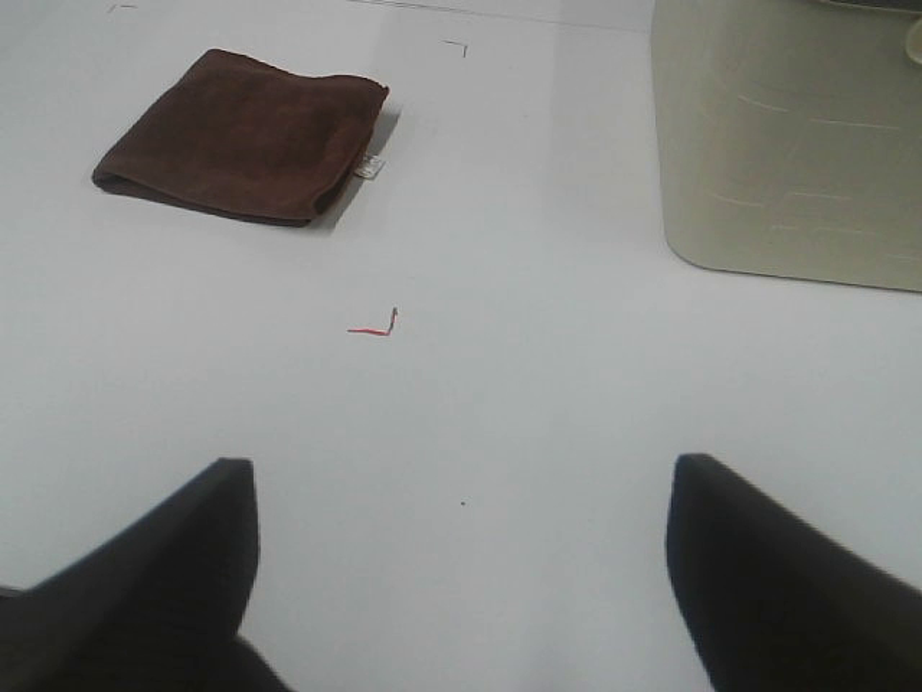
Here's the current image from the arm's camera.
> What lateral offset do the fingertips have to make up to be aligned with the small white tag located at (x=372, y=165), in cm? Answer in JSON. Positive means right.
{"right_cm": -5.7}
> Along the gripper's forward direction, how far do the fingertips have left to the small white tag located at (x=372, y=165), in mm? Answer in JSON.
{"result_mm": 442}
